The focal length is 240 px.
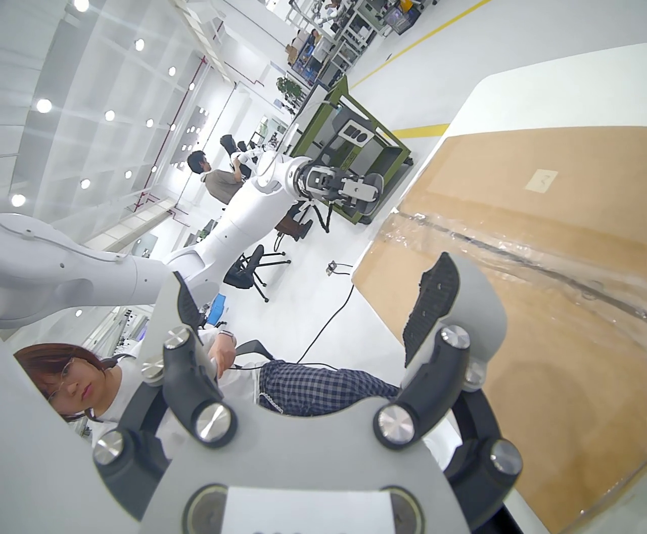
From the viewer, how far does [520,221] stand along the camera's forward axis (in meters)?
0.191

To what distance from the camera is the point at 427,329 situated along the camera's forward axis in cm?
8.2

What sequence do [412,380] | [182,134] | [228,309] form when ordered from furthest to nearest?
[182,134] → [228,309] → [412,380]

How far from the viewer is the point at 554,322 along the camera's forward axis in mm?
144

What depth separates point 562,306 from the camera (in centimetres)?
14.3

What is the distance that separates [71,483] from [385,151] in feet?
6.549

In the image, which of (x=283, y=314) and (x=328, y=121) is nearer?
(x=328, y=121)

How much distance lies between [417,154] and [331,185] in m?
1.628

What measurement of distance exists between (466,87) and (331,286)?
5.547ft

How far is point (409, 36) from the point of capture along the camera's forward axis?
288.0cm

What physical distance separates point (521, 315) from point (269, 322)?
2639 millimetres

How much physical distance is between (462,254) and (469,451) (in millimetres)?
202

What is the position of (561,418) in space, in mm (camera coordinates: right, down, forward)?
(141, 93, 120)

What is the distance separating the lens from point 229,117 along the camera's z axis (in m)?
5.291

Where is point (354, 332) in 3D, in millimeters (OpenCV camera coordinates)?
(238, 466, 1452)

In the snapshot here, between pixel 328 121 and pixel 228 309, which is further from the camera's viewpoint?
pixel 228 309

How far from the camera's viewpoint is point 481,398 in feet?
0.234

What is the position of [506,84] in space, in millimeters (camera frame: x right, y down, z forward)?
(395, -351, 454)

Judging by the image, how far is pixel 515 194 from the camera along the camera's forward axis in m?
0.203

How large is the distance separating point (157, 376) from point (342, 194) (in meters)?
0.345

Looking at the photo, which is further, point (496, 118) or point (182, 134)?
point (182, 134)

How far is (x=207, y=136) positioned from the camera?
5387 millimetres

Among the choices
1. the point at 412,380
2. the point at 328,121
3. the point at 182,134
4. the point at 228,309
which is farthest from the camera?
the point at 182,134
